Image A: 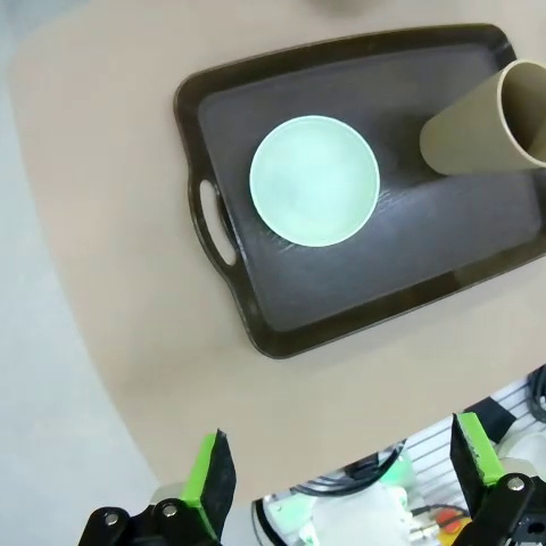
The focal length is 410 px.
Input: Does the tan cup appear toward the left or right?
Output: Right
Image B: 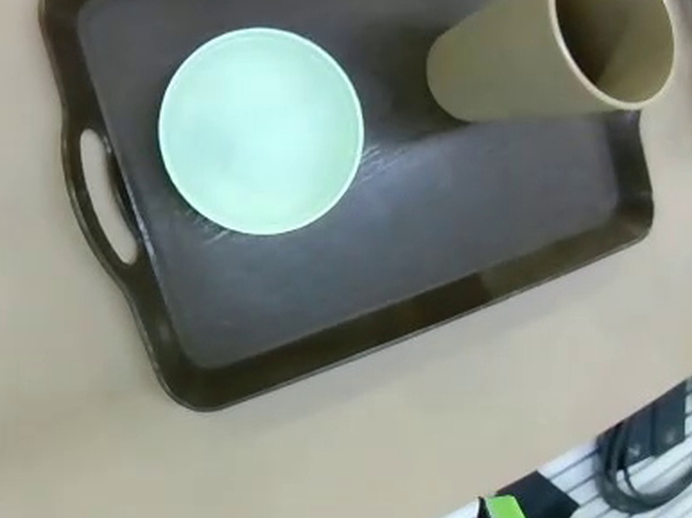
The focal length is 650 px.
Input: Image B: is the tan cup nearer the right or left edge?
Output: Right
